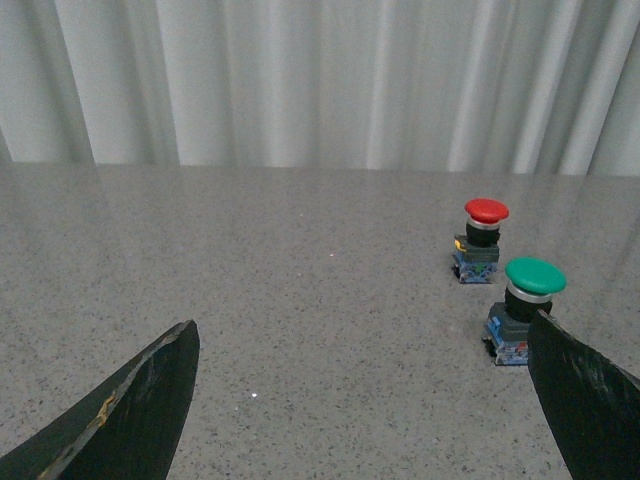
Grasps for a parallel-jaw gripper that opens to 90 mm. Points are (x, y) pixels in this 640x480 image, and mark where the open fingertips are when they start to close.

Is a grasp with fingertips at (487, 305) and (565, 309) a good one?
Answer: Yes

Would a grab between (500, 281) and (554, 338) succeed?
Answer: Yes

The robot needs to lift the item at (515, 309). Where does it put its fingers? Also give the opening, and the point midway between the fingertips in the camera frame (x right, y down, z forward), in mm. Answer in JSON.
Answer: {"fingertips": [[482, 293], [572, 322]], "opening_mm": 60, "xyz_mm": [146, 43, 283]}

